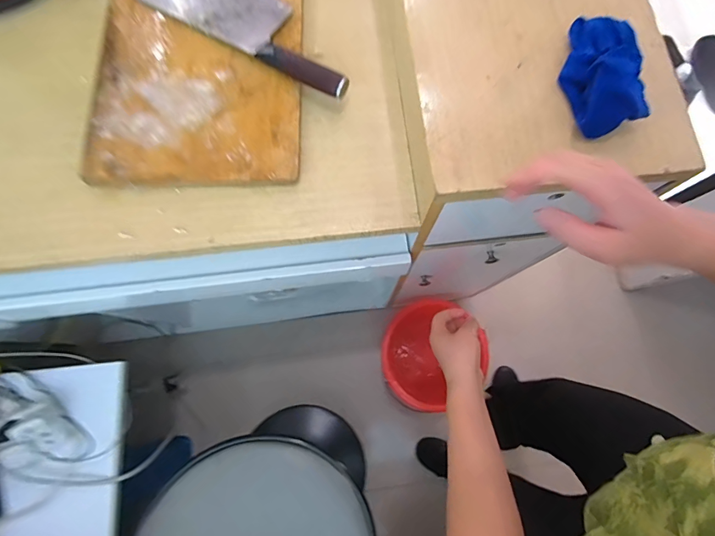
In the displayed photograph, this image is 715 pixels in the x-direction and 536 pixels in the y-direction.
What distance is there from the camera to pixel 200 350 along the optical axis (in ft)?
4.271

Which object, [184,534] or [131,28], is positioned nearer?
[131,28]

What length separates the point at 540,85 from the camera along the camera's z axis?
40.5 cm

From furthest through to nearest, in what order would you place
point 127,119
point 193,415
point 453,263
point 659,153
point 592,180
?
point 193,415 > point 453,263 > point 127,119 > point 659,153 > point 592,180

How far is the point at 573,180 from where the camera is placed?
26.7 cm

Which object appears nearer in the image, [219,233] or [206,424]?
[219,233]

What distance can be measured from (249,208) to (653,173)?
451mm

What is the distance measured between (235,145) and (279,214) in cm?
9.5

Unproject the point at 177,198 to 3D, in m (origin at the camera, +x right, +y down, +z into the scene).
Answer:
(-0.205, -0.083, 0.492)

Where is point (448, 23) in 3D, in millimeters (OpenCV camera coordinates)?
(103, -274, 429)

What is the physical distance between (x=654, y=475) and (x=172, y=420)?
1.222 meters

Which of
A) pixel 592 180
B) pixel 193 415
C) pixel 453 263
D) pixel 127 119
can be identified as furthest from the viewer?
pixel 193 415

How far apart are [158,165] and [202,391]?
977 mm

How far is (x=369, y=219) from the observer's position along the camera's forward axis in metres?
0.491

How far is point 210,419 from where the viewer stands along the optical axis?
1306mm

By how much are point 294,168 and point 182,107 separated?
0.502 ft

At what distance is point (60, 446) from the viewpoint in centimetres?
82.6

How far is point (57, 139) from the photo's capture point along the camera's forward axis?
0.519 metres

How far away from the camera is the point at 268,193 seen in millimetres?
496

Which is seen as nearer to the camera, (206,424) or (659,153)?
(659,153)

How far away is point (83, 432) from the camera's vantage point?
2.759 feet

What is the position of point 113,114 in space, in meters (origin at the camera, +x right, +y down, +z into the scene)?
(-0.281, -0.181, 0.499)

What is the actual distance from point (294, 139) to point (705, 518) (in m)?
0.490
